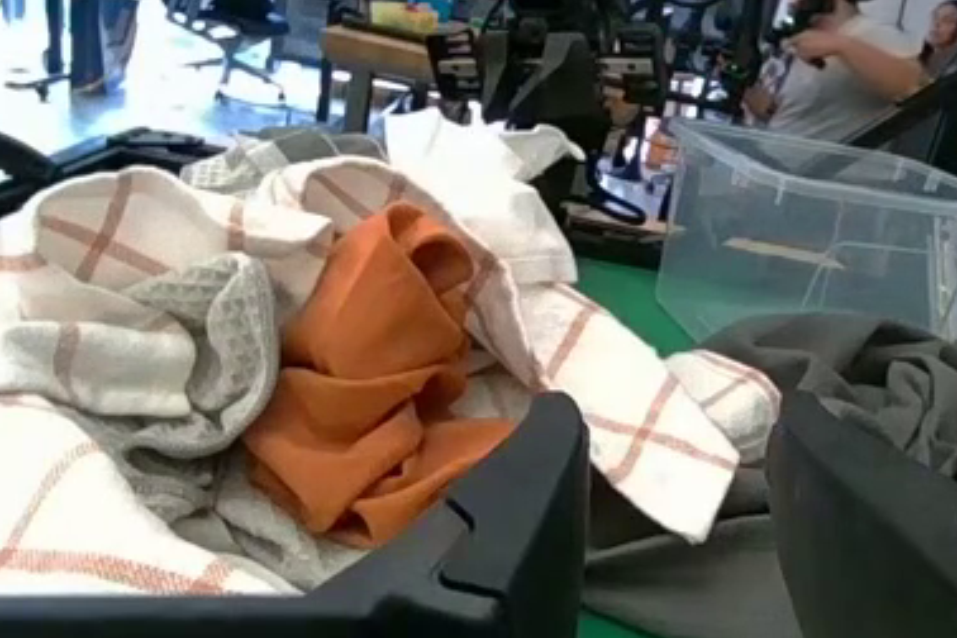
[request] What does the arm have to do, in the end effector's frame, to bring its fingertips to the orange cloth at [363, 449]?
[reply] left: 10.7 centimeters, down: 11.9 centimeters and forward: 19.6 centimeters
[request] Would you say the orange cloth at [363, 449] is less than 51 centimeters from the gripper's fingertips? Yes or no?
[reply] yes
